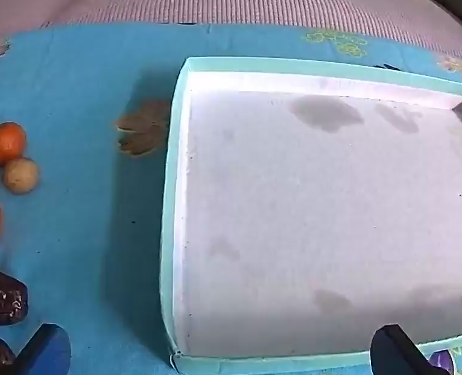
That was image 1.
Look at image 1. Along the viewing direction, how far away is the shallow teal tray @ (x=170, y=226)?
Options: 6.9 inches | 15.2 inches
6.9 inches
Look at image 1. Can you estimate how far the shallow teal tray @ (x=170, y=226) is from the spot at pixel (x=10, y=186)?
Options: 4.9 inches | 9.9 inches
4.9 inches
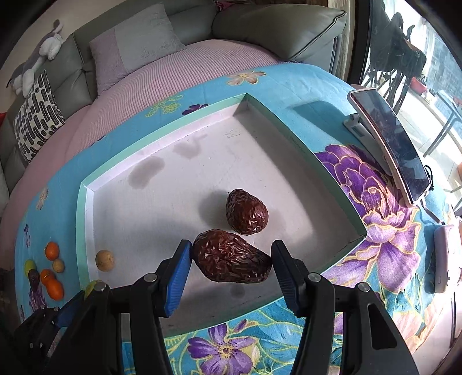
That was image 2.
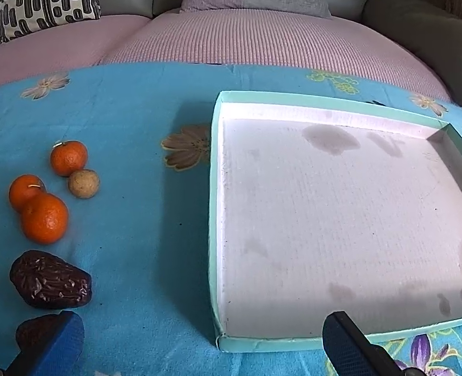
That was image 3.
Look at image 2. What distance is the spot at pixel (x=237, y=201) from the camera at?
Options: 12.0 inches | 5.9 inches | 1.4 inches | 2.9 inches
5.9 inches
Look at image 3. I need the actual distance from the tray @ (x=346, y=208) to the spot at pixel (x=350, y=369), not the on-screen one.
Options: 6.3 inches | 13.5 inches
6.3 inches
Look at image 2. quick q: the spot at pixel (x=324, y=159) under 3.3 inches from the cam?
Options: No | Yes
No
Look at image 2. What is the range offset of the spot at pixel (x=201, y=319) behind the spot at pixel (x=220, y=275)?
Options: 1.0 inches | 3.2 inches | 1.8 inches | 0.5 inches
1.0 inches
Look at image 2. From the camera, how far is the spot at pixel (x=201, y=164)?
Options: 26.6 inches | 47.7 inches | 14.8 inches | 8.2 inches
8.2 inches
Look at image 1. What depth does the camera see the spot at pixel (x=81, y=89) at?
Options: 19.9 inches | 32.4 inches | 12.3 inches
12.3 inches
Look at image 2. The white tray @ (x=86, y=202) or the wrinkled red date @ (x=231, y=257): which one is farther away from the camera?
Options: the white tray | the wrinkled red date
the white tray
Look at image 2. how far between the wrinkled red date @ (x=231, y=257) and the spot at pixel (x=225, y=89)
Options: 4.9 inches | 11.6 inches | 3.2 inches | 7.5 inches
11.6 inches
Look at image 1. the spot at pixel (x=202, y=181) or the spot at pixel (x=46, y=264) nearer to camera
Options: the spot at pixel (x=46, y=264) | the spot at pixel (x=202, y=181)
the spot at pixel (x=46, y=264)
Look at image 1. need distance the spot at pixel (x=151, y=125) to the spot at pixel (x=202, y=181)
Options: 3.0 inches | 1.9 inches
3.0 inches
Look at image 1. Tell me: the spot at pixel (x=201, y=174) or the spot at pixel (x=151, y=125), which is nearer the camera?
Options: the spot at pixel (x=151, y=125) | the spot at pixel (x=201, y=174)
the spot at pixel (x=201, y=174)
